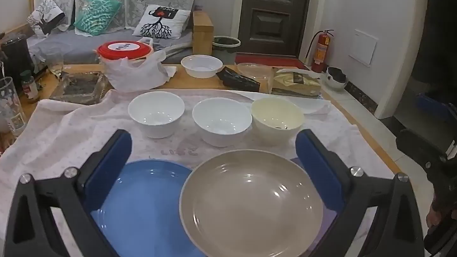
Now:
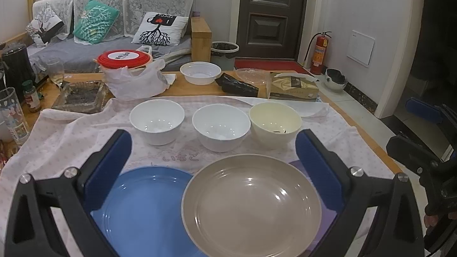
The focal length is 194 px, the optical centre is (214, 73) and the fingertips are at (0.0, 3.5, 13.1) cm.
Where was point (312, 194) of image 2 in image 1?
[313, 193]
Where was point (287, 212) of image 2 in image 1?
[288, 210]
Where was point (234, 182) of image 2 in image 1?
[234, 178]
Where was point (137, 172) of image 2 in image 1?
[134, 166]
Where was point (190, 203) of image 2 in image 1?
[188, 200]
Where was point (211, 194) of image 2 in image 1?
[210, 191]
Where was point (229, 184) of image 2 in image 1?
[229, 180]
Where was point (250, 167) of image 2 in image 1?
[250, 163]
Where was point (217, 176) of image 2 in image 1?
[217, 172]
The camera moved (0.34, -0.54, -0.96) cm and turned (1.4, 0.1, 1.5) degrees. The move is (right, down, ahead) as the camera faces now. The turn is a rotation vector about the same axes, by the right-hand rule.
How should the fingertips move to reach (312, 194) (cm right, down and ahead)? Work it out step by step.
Match in image 1: (313, 193)
Lens distortion: too large to triangulate
Depth by eye ~ 23.3 cm
Right of the camera ~ 15.4 cm
Down from the camera ~ 19.0 cm
From the fingertips = (right, down, depth) - fingertips = (15.4, 19.0, 23.3) - (0.0, 3.5, 13.1) = (15.4, 15.5, 10.2) cm
Would closing now pinch that exact spot? no
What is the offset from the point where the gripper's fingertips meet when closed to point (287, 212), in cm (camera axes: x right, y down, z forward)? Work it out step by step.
Match in image 1: (288, 210)
Lens distortion: too large to triangulate
Depth by eye ~ 23.3 cm
Right of the camera ~ 11.6 cm
Down from the camera ~ 22.0 cm
From the fingertips = (right, down, depth) - fingertips = (11.6, 22.0, 23.3) - (0.0, 3.5, 13.1) = (11.6, 18.5, 10.2) cm
Would closing now pinch that exact spot? no
